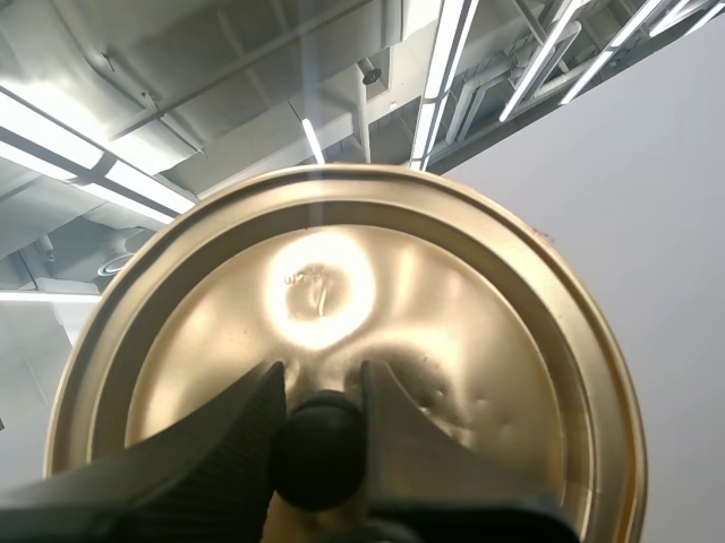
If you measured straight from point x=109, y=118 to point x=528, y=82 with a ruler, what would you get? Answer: 9.4 feet
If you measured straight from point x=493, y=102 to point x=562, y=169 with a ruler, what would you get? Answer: 12.1 feet
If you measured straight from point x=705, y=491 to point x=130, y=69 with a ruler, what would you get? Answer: 7.5 feet
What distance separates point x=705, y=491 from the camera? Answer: 1.3 feet
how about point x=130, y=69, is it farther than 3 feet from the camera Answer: yes
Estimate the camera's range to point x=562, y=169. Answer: 1.8 feet
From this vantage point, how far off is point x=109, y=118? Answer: 6.9 feet
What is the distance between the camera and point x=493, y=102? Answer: 12.6 feet
